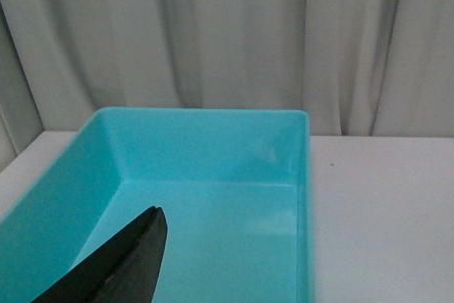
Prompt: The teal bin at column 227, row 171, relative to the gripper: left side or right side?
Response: To reach the teal bin, the hand has to go left.

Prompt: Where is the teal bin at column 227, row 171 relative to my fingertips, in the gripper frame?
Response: The hand-frame displacement from the fingertips to the teal bin at column 227, row 171 is 81 millimeters left, 232 millimeters down and 327 millimeters forward.

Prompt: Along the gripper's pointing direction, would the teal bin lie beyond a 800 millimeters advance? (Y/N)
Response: N

